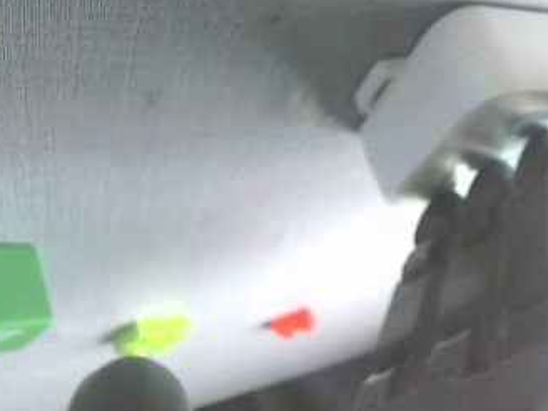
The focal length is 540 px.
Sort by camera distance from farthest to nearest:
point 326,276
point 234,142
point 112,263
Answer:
point 326,276 → point 112,263 → point 234,142

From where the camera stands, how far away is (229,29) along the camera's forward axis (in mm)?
127

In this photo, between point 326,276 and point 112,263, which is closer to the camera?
point 112,263

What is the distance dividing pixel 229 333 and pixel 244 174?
213mm

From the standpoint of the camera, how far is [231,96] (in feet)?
0.484

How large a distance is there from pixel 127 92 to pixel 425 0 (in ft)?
0.237

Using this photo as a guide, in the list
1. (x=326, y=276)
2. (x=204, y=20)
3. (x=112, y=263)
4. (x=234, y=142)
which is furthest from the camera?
(x=326, y=276)

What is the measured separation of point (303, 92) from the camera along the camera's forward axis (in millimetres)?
154

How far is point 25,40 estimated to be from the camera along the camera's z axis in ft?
0.385

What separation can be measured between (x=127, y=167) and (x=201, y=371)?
338mm

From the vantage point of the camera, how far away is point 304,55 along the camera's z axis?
14.0 centimetres

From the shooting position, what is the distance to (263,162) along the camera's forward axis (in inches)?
7.15

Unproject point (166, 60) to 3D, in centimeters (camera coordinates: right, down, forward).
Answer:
(-2.2, -3.1, 13.1)

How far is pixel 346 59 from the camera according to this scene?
0.478ft

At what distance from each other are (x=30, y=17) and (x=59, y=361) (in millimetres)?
234

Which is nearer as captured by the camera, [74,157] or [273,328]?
[74,157]

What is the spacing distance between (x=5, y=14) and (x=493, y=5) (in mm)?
107

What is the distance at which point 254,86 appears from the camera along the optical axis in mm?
146

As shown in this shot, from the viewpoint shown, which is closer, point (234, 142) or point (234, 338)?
point (234, 142)

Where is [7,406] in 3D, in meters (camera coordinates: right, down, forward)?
(-0.157, 0.122, 0.357)

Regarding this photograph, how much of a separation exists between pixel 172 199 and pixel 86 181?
2.9 cm

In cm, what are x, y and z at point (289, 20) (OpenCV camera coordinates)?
(0.4, -4.0, 12.9)

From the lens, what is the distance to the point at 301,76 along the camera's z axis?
0.147 meters
